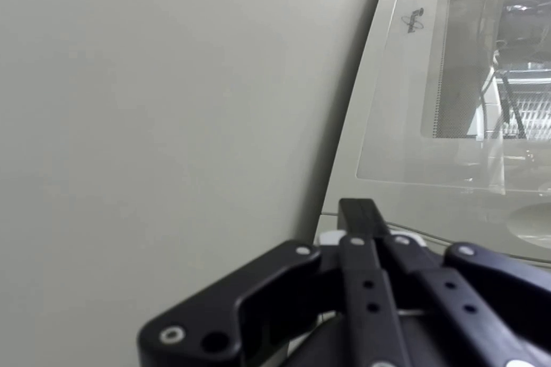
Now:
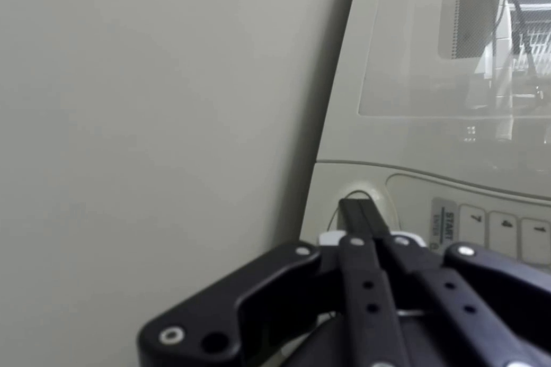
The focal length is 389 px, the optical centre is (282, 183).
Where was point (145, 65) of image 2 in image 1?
[213, 155]
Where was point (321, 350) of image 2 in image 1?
on the gripper
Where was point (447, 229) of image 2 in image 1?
hidden
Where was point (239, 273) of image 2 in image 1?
on the gripper
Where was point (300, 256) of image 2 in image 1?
on the gripper
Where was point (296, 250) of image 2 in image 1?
on the gripper
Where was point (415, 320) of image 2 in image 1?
on the gripper
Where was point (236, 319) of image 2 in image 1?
on the gripper
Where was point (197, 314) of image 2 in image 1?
on the gripper
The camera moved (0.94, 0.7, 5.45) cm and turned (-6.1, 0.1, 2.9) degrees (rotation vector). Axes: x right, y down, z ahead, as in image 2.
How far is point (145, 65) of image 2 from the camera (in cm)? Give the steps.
Same point in image 1: (213, 155)
Lens distortion: small
Without the rotation = (213, 155) rotated by (6.1, -0.1, -2.9) degrees = (209, 117)
Shift in x = 209 - 145 = 64 px
Pixels from centre = 209 - 282 = -73 px
Depth = (focal length · move right - pixels from centre · move ahead) / shift = (389 · 0.94 - (-73) · 5.45) / 64 = (365.66 - (-397.85)) / 64 = 763.51 / 64 = 11.9 cm
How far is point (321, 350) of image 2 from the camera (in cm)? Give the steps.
Same point in image 1: it moves with the camera, so can't triangulate
Depth by eye ≈ 8.3 cm
